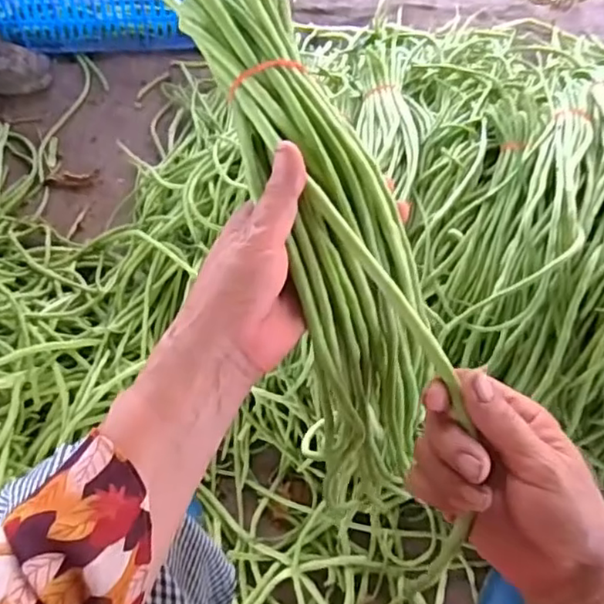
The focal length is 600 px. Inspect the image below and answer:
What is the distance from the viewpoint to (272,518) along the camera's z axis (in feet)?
2.491

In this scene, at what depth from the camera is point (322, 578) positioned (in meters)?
0.723

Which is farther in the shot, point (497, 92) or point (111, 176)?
point (111, 176)

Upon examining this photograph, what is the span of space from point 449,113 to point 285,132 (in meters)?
0.527

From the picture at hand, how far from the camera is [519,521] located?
312mm

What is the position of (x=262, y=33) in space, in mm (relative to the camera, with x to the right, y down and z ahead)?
(-25, -158, 353)

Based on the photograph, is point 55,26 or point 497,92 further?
point 55,26

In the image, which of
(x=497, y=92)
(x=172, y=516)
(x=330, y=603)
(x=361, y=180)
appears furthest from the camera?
(x=497, y=92)

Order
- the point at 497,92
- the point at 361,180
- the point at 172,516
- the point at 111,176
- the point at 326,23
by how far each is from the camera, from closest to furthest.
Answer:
the point at 172,516
the point at 361,180
the point at 497,92
the point at 111,176
the point at 326,23

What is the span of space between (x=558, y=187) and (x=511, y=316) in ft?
0.474

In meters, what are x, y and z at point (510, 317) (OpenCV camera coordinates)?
(0.226, 0.017, 0.688)

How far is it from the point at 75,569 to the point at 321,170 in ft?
0.777

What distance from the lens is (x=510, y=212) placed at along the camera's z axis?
2.368 feet

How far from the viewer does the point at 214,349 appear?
0.306 meters

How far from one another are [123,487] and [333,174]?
0.199 metres

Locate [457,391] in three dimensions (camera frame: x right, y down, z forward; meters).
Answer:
(0.078, 0.046, 0.318)

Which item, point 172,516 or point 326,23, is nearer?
point 172,516

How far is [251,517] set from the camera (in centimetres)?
75.2

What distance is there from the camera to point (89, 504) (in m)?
0.269

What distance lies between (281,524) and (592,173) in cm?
55.1

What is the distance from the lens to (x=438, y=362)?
0.322m

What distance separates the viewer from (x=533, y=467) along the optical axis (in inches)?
12.03

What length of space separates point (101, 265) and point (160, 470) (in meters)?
0.606
